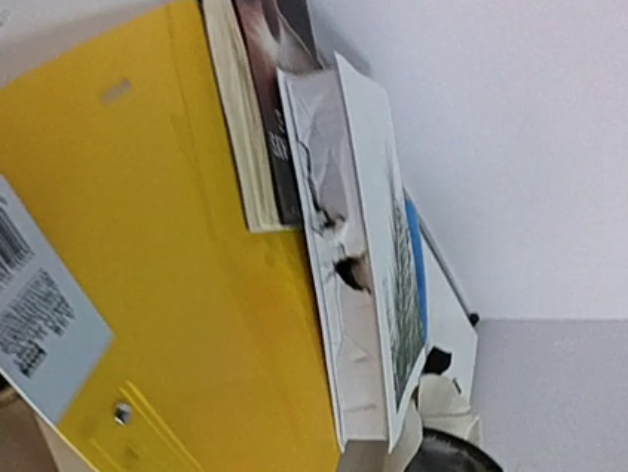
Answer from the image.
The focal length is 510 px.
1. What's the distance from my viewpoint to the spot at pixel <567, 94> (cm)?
45.4 centimeters.
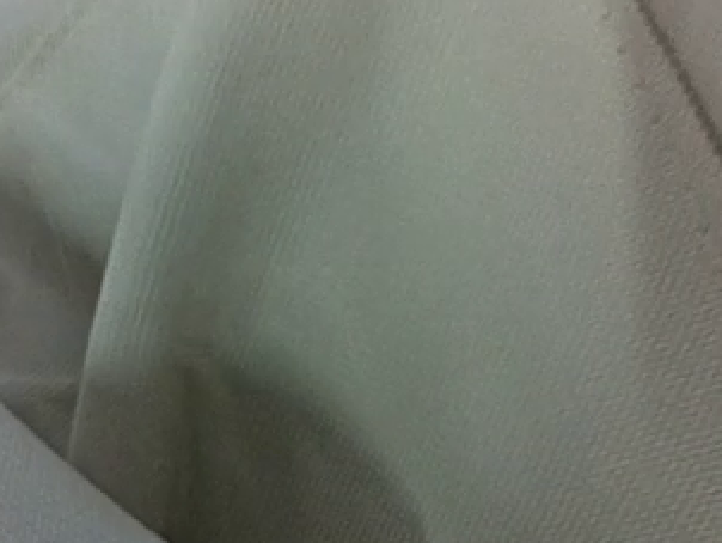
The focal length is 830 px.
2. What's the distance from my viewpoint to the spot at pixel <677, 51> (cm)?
12.5 centimeters.
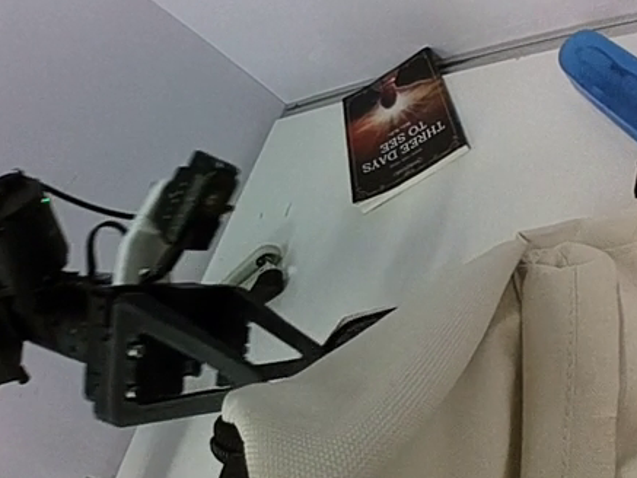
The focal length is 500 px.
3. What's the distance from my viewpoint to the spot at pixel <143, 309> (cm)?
22.4 centimeters.
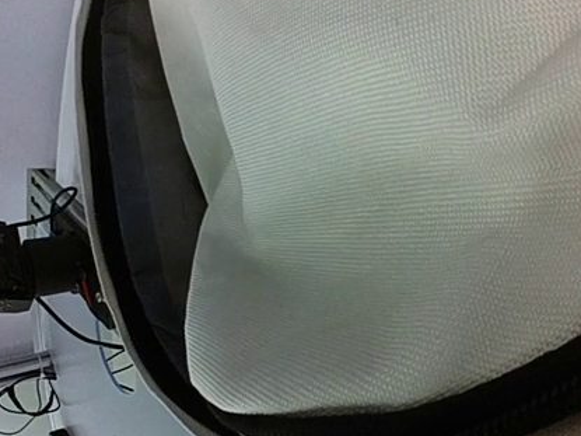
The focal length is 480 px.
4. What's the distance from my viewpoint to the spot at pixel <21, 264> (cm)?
43.6 centimeters.
